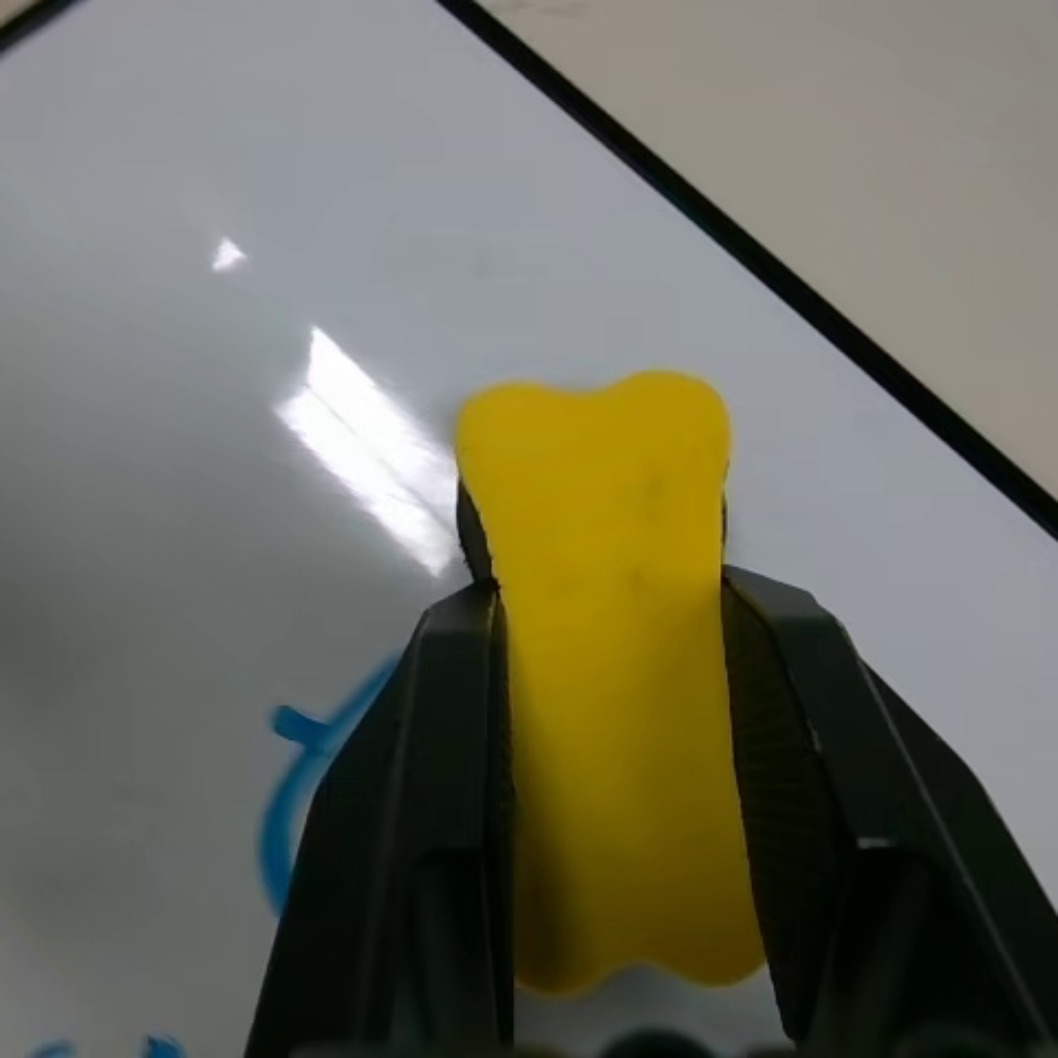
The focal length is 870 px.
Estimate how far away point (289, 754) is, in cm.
11.1
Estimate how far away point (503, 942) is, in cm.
6.8
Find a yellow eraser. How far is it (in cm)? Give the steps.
Position in the image: (596, 486)
Edge pixels: (589, 392), (627, 964)
Span in the image = √((627 - 589)² + (964 - 392)²) = 573 px
Real span ≈ 6.1 cm
Distance from the camera = focal length × real span / span in the image = 870 × 6.1 / 573 = 9.3 cm
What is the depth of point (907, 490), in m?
0.122
